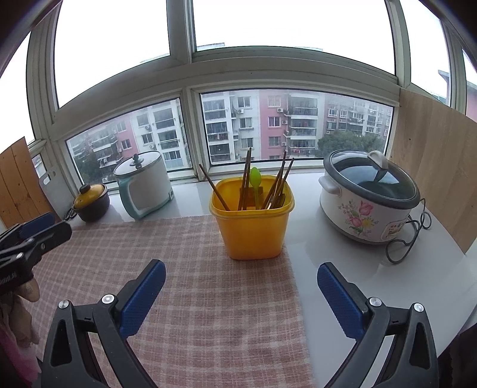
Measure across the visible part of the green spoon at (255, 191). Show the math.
True size ≈ 7.8 cm
Edges: (255, 167), (255, 205)
Size in pixels = 205 - 167 = 38 px
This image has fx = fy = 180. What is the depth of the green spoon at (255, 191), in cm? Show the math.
Depth = focal length * true size / size in pixels = 180 * 7.8 / 38 = 36.9 cm
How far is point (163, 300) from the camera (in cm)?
30.9
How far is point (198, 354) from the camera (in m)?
0.225
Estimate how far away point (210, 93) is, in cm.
52.5
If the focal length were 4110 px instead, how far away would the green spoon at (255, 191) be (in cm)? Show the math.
Depth = focal length * true size / size in pixels = 4110 * 7.8 / 38 = 843.6 cm
